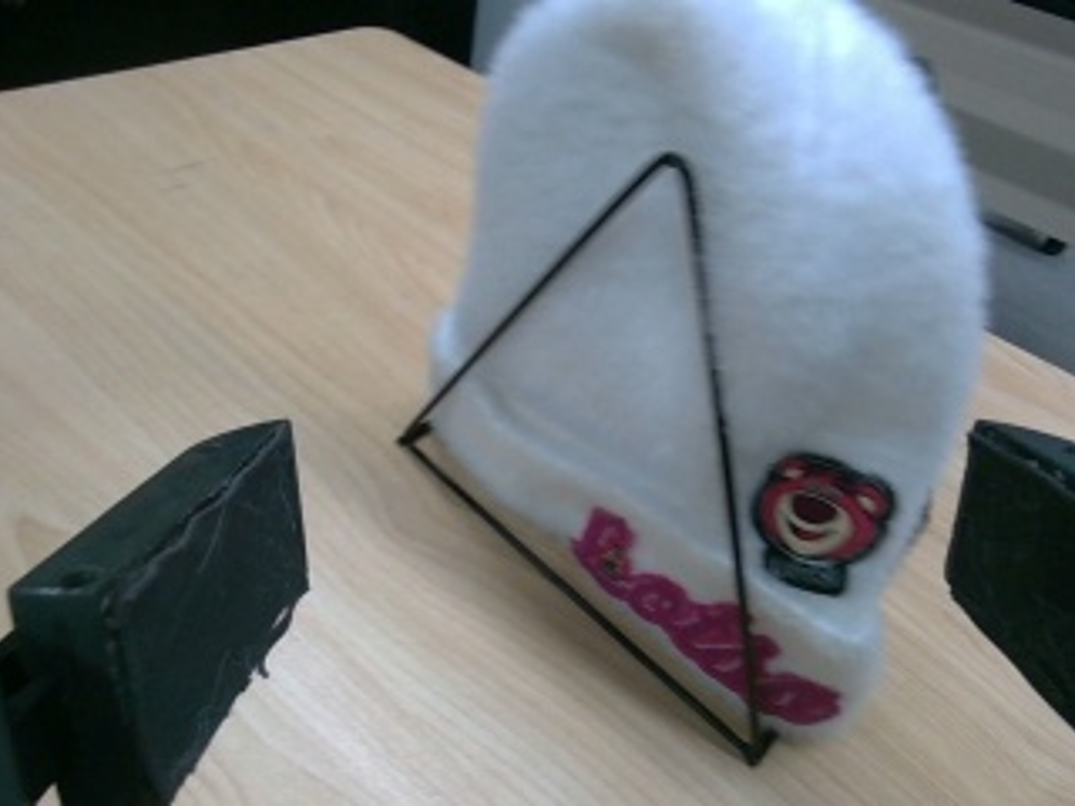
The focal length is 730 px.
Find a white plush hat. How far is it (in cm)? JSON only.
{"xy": [770, 88], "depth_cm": 16.5}
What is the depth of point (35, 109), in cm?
48.1
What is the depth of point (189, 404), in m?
0.323
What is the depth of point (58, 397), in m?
0.313
